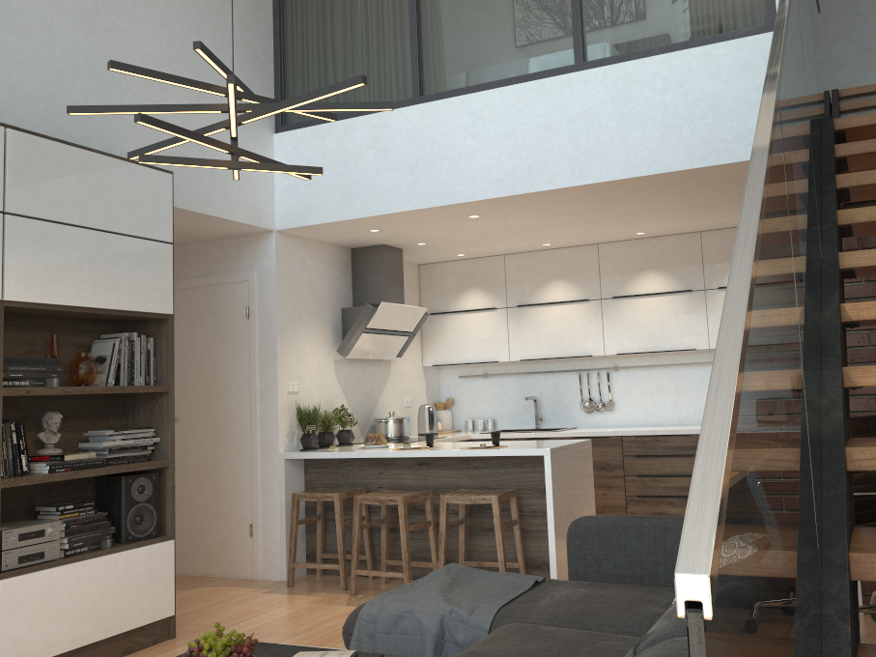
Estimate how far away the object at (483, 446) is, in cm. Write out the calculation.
Edge pixels: (460, 447), (507, 446)
Physical span: about 29.4 cm
Span in the image = sqrt((507 - 460)^2 + (447 - 446)^2) = 47 px
Focal length: about 860 px
Distance = focal length * physical span / span in the image = 860 * 29.4 / 47 = 538.0 cm
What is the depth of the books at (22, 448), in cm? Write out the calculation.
Edge pixels: (19, 421), (25, 474)
Physical span: about 24.1 cm
Span in the image = sqrt((25 - 19)^2 + (474 - 421)^2) = 53 px
Distance = focal length * physical span / span in the image = 860 * 24.1 / 53 = 391.1 cm
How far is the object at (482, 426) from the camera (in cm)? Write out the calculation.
Edge pixels: (464, 425), (495, 425)
Physical span: about 28.6 cm
Span in the image = 495 - 464 = 31 px
Distance = focal length * physical span / span in the image = 860 * 28.6 / 31 = 793.4 cm
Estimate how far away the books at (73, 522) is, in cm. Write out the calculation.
Edge pixels: (38, 519), (108, 516)
Physical span: about 33.7 cm
Span in the image = sqrt((108 - 38)^2 + (519 - 516)^2) = 70 px
Distance = focal length * physical span / span in the image = 860 * 33.7 / 70 = 414.0 cm
